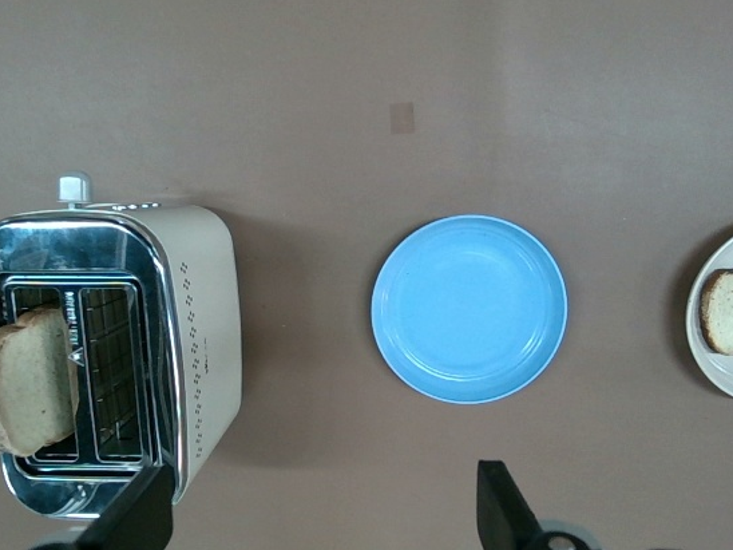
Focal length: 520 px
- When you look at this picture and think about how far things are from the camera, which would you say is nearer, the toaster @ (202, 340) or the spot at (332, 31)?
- the toaster @ (202, 340)
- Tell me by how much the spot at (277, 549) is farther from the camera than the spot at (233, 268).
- 3.4 inches
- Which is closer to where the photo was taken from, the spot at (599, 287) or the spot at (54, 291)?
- the spot at (54, 291)
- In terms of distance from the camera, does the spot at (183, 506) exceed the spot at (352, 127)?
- yes
